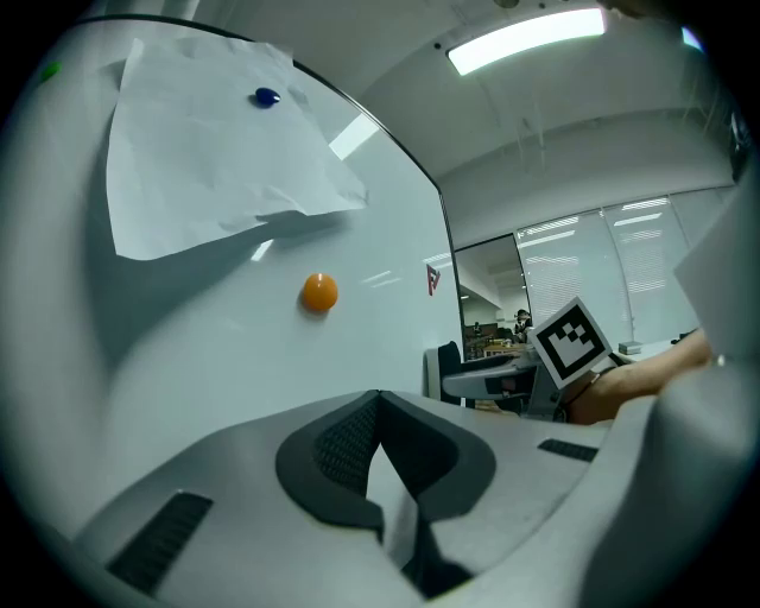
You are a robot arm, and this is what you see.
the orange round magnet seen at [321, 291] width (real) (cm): 2.6
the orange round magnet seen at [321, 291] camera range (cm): 13.2
